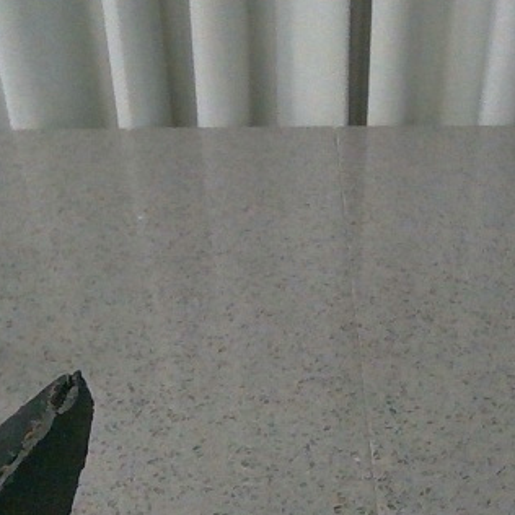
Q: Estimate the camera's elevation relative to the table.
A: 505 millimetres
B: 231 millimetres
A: B: 231 millimetres
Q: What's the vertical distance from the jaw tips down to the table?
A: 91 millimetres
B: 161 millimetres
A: B: 161 millimetres
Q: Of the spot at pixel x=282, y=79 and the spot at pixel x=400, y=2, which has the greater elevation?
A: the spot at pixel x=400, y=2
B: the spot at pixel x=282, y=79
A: A: the spot at pixel x=400, y=2
